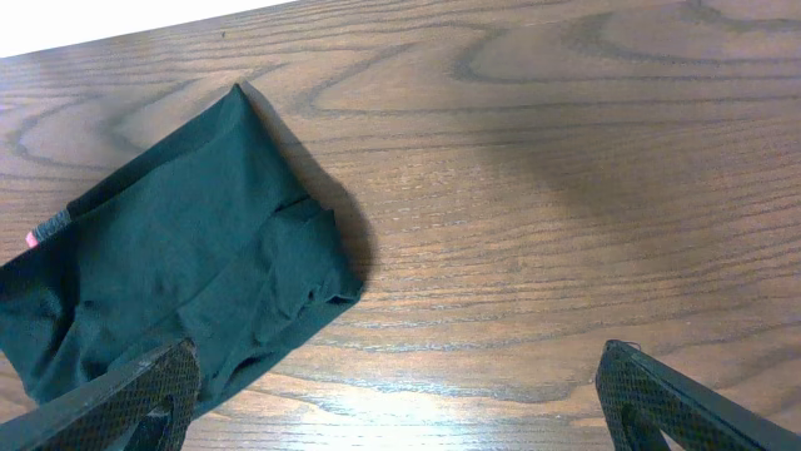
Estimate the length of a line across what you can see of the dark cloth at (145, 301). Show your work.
True size ~ 24.8 cm
Edges: (25, 387), (305, 190)
Size in the image = sqrt((305 - 25)**2 + (387 - 190)**2) = 342 px
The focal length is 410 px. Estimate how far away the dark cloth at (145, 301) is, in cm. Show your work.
Distance from the camera = focal length * true size / size in the image = 410 * 24.8 / 342 = 29.7 cm
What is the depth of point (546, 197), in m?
0.284
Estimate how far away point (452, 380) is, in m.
0.272
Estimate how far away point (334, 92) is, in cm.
33.7
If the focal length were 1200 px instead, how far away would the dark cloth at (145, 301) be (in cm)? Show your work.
Distance from the camera = focal length * true size / size in the image = 1200 * 24.8 / 342 = 87.0 cm
